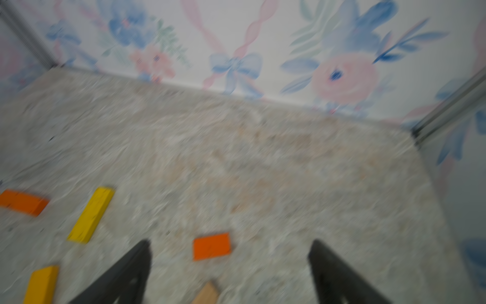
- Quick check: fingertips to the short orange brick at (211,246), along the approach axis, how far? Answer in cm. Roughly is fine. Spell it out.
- Twelve centimetres.
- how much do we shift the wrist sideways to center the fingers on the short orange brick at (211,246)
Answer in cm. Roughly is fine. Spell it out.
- Left by four centimetres.
